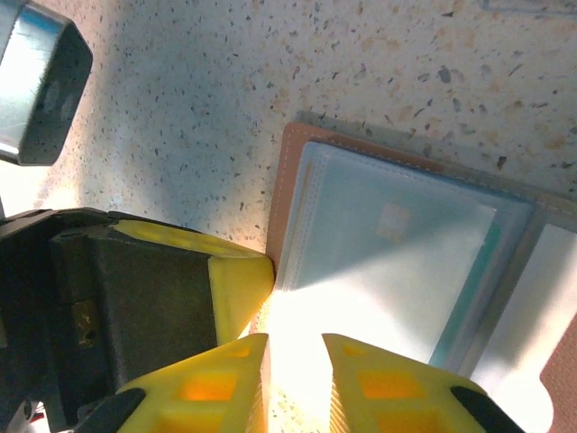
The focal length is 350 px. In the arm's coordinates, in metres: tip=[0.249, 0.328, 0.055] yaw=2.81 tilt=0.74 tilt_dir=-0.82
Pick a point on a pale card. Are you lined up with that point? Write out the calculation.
Pale card: at (397, 244)
Spot straight below the gripper: (350, 315)
Error right in the picture ≈ 0.016 m
Error up in the picture ≈ 0.025 m
Picture right, in the arm's axes = (cos(yaw), sin(yaw)) = (cos(2.81), sin(2.81)) = (-0.946, 0.326)
Picture up, in the arm's axes = (-sin(yaw), cos(yaw)) = (-0.326, -0.946)
Move = error right * picture right + error up * picture up = 0.016 * (-0.946, 0.326) + 0.025 * (-0.326, -0.946) = (-0.023, -0.018) m
Target = tip + move = (0.249, 0.328) + (-0.023, -0.018) = (0.226, 0.310) m
Length of the move = sqrt((-0.023)^2 + (-0.018)^2) = 0.029 m
Lined up (within 0.02 m)? 0.029 >= 0.02, so no
